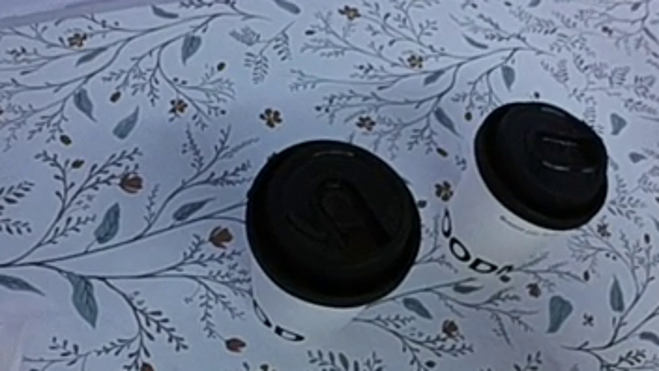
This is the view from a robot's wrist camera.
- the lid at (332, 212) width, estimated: 8 centimetres
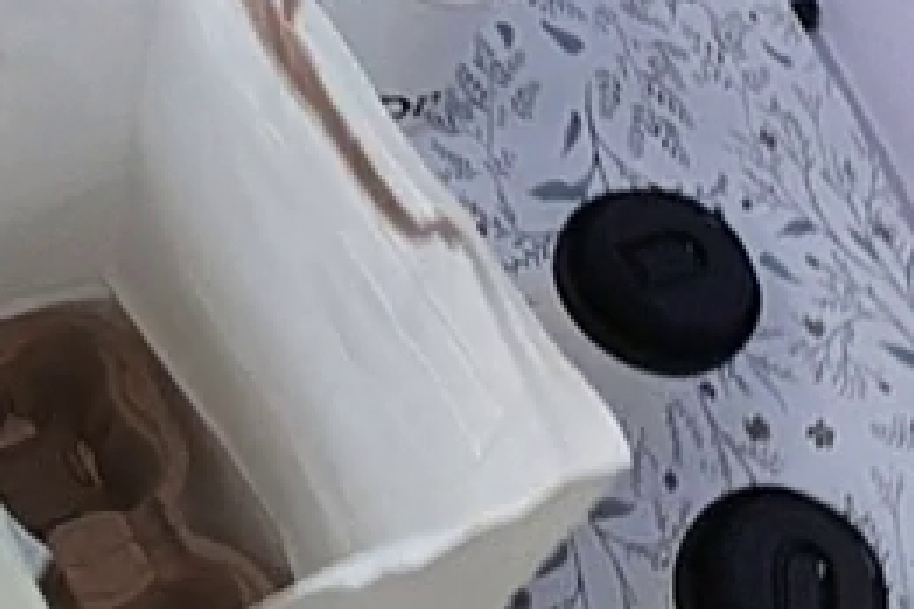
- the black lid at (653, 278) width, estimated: 9 centimetres
